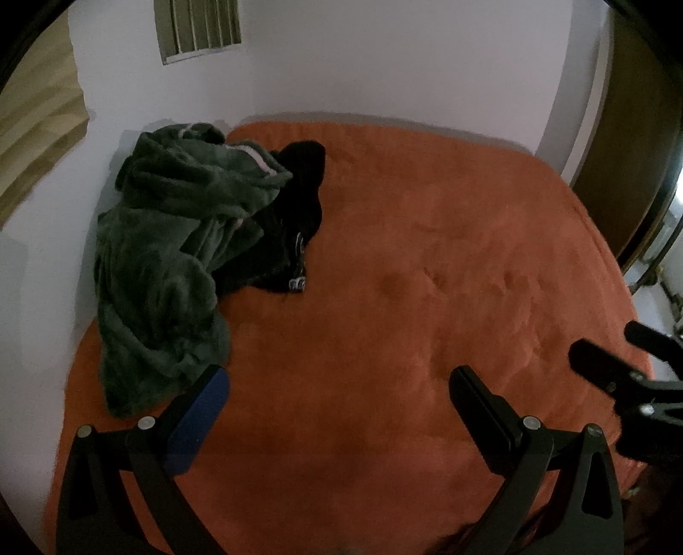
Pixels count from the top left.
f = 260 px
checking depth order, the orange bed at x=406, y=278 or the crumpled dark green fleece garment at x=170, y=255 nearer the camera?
The crumpled dark green fleece garment is nearer the lens.
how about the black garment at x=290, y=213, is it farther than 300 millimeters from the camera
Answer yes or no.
Yes
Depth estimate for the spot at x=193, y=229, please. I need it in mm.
Somewhere near 398 millimeters.
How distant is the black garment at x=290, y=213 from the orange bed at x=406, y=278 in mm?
The distance is about 277 millimeters.
